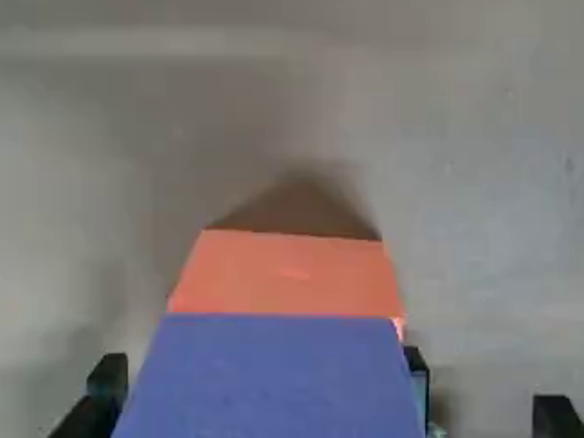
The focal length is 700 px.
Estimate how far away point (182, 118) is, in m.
0.23
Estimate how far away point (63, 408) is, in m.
0.25
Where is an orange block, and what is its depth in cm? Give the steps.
Location: (237, 271)
Edge pixels: (186, 266), (398, 289)
Size in the image = sqrt((398 - 186)^2 + (289 - 266)^2) = 213 px
Real size ≈ 6.0 cm
Depth = focal length * real size / size in the image = 700 * 6.0 / 213 = 19.7 cm
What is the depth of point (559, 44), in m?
0.23
